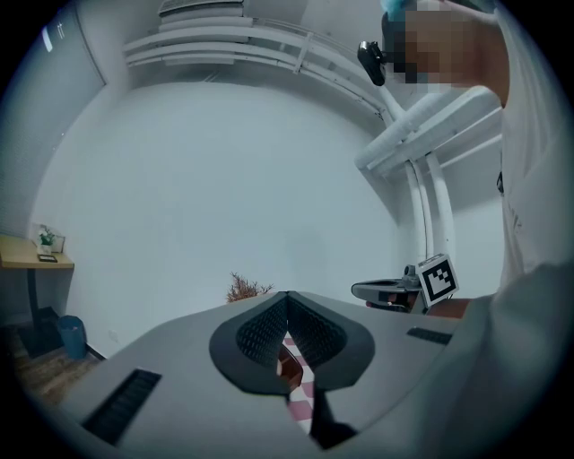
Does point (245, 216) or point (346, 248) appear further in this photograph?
point (346, 248)

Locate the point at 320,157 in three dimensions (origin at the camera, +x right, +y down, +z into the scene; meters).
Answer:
(0.264, -0.532, 0.936)

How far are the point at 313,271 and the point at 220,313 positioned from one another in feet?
2.409

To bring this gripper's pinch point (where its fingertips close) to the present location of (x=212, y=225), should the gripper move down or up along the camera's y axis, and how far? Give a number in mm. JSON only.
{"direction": "up", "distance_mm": 65}

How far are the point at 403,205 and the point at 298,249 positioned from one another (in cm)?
119.4

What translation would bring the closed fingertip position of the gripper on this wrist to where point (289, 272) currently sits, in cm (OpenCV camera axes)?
(1.2, 19.1, 60.0)

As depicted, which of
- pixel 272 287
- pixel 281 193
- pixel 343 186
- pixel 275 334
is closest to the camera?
pixel 275 334

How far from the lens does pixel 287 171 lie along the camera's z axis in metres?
0.827

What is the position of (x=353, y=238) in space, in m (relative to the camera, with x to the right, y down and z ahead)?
(0.473, 0.071, 0.879)

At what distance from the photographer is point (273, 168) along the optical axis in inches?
31.66

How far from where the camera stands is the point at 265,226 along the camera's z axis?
0.723 m

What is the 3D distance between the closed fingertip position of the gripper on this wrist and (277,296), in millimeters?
19

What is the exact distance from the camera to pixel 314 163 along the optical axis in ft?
2.966

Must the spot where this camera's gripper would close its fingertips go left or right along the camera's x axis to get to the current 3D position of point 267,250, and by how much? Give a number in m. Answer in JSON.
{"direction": "left", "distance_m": 0.102}

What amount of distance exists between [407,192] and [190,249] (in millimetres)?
1794

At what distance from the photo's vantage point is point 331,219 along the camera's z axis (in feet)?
2.795

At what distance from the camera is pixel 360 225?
36.12 inches

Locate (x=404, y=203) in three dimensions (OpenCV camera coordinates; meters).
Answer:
(1.170, -0.236, 1.078)

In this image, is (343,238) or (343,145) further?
(343,145)

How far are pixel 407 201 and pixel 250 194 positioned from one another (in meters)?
1.412

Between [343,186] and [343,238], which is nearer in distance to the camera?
[343,238]

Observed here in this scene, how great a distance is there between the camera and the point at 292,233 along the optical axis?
0.757 metres

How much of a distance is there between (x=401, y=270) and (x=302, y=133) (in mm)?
1469

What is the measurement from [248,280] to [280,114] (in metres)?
1.242

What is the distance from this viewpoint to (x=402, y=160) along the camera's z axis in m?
0.815

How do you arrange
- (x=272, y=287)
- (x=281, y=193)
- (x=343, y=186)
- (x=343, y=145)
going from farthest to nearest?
(x=343, y=145) > (x=343, y=186) > (x=281, y=193) > (x=272, y=287)

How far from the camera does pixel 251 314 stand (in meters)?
0.073
